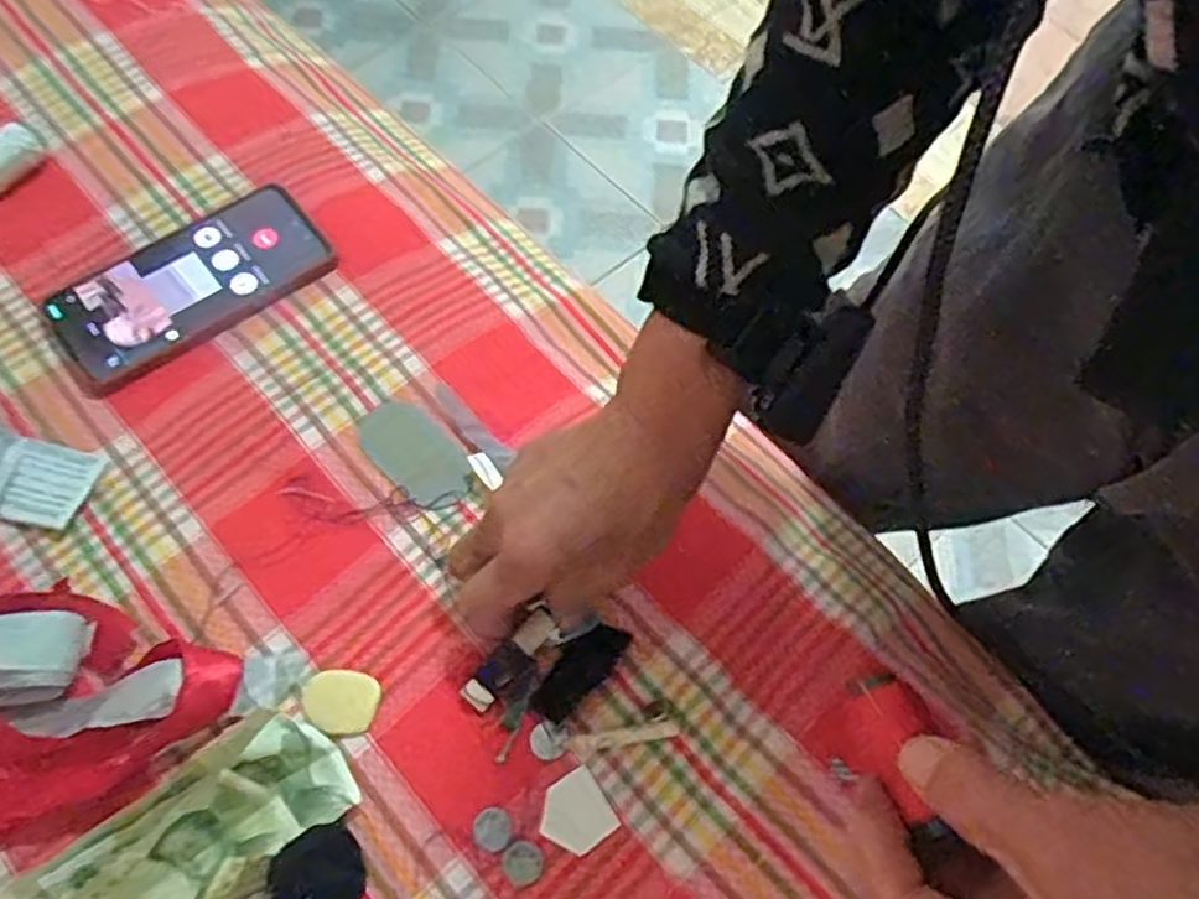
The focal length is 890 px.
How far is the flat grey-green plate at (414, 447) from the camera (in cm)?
50.3
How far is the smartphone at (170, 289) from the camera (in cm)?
54.1
